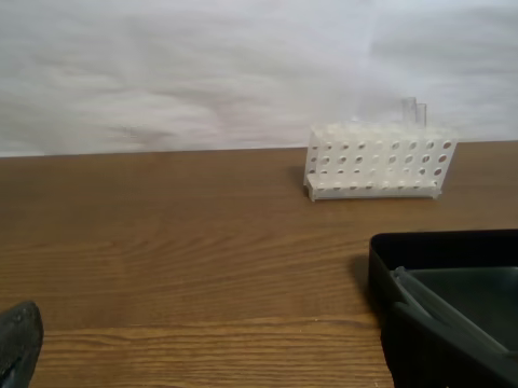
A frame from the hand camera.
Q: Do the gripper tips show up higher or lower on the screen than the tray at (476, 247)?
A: The gripper tips are lower in the image.
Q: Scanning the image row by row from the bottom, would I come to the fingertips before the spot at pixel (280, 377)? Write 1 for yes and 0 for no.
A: 0.
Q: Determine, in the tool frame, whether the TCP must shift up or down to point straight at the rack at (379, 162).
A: You'd move down.
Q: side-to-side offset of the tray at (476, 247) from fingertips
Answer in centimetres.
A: Should be 25.5 cm right.
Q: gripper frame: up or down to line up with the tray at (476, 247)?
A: Go down.
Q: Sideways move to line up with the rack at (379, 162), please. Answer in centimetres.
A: 19.9 cm right, approximately.
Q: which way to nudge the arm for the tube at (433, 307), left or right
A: The answer is right.
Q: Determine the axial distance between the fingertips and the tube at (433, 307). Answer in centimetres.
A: Close to 17.7 cm.
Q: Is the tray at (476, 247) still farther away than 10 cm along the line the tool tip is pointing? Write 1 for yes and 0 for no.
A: 1
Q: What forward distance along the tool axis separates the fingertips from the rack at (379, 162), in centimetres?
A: Still 37.2 cm.
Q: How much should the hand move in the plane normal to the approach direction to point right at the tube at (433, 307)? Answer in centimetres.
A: Move 19.1 cm right and 15.7 cm down.
